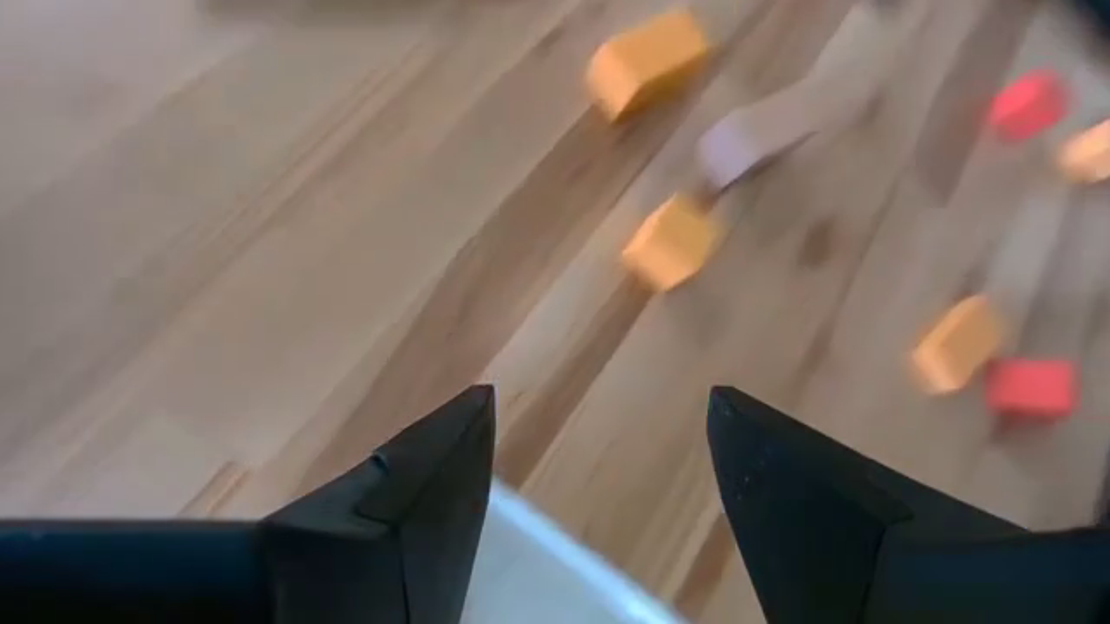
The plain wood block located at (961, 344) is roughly 34 mm across.
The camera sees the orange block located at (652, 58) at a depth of 288 mm.
